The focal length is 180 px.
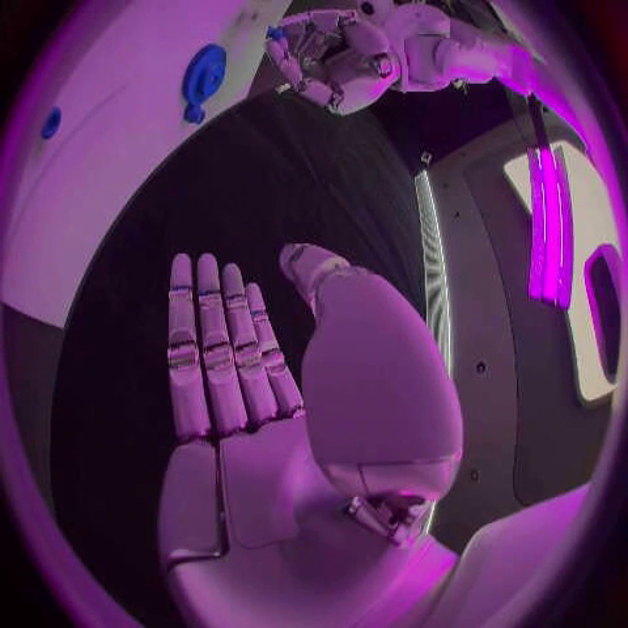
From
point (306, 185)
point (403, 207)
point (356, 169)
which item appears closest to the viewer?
point (306, 185)

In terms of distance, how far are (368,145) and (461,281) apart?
1414 mm

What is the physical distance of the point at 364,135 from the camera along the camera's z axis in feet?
4.350

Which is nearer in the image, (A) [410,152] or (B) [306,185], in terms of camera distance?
(B) [306,185]

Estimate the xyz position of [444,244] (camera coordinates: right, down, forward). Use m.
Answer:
(1.557, -0.640, 1.648)

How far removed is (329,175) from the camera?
921mm

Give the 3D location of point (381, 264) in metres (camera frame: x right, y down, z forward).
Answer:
(0.487, -0.262, 1.136)

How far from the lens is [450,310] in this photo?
1.445 metres

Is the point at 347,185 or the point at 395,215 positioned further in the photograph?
the point at 395,215

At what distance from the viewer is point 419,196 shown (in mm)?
2088

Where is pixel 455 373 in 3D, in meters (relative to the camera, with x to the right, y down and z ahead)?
(1.325, 0.444, 1.248)

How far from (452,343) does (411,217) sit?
3.895 feet

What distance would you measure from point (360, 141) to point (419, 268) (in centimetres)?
117.6

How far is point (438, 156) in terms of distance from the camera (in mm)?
1773

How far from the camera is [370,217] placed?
1135 millimetres

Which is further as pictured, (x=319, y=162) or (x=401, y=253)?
(x=401, y=253)

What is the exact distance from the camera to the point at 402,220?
151.9 cm

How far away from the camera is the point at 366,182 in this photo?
1.180 metres

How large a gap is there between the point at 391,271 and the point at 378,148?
1.184m

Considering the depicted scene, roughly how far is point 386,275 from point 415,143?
2.073 metres

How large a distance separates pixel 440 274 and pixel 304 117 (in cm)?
178.9

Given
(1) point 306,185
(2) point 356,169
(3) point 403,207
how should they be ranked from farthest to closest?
(3) point 403,207, (2) point 356,169, (1) point 306,185

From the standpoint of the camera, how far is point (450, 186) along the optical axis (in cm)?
162.5
